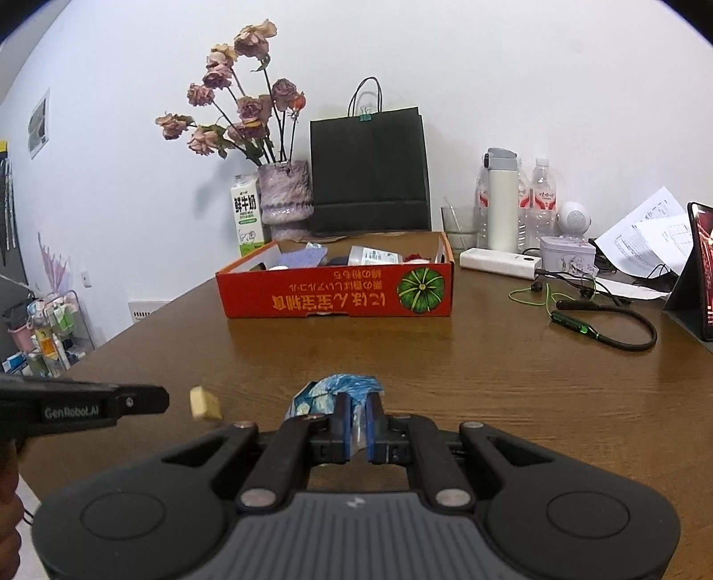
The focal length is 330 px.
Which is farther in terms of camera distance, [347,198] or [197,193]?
[197,193]

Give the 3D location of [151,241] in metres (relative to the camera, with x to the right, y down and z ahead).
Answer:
(-0.756, -0.292, 1.019)

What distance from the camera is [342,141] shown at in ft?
2.08

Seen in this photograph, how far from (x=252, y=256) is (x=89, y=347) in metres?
1.63

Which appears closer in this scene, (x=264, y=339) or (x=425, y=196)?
(x=264, y=339)

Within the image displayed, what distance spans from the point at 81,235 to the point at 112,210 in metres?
0.35

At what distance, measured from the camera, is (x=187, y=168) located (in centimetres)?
86.6

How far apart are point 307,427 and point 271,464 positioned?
0.079 feet

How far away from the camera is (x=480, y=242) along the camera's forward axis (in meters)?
0.66

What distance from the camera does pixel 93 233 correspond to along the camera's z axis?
3.613 feet

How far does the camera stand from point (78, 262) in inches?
47.80

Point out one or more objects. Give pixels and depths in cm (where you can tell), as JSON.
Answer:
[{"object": "red box", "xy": [334, 304], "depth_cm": 42.4}, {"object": "crumpled blue-and-white wrapper", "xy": [343, 386]}, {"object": "small yellow block", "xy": [205, 404]}, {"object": "table", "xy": [490, 379], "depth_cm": 27.8}]

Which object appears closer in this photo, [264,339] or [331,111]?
[264,339]

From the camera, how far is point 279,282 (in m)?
0.42

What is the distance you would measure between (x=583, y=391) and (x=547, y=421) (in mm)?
60

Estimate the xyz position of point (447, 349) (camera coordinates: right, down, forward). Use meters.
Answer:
(0.092, 0.029, 0.335)

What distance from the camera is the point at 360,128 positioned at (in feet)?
2.01

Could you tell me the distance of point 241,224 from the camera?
77.8 cm
